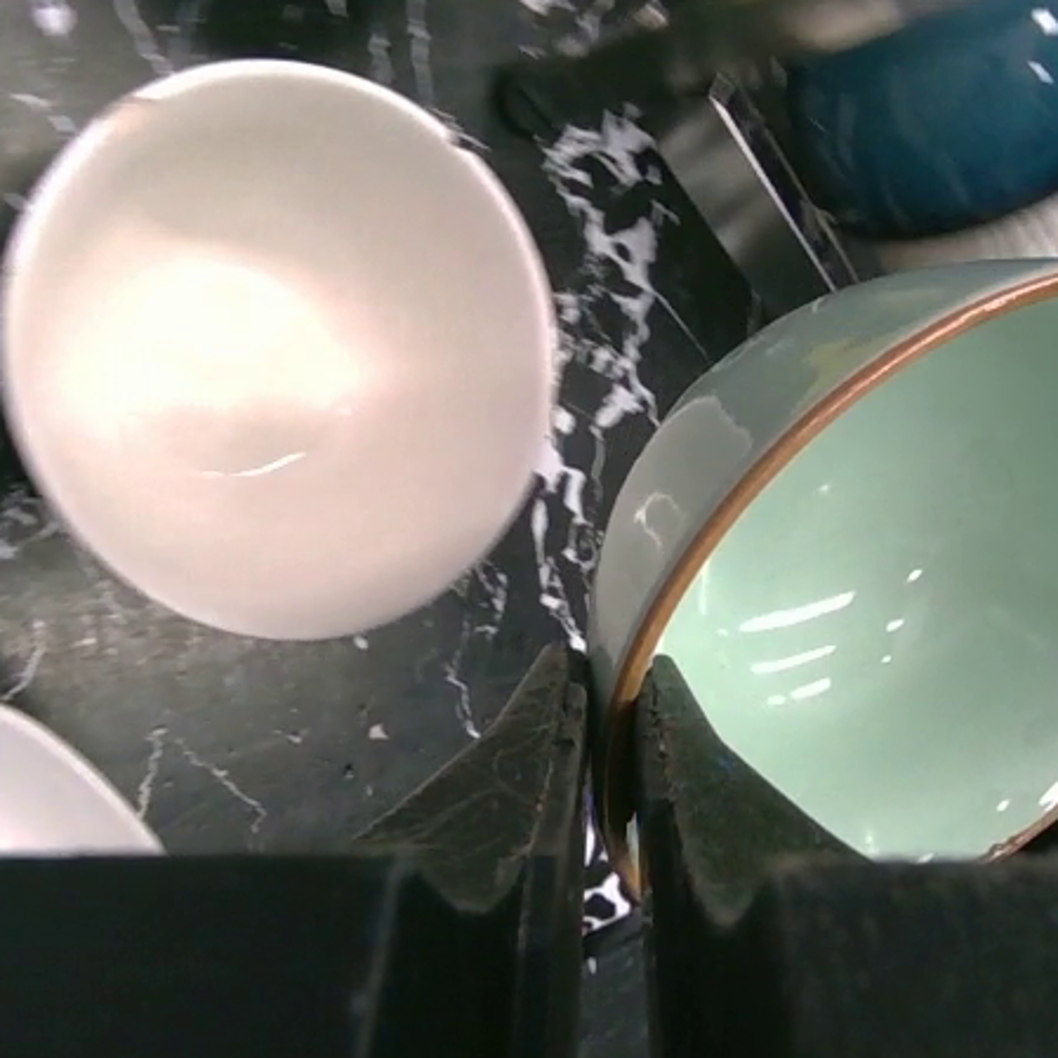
Question: What width must the gripper clear to close on the plain white bowl at (274, 309)? Use centimetres. Number only.
Answer: 11.6

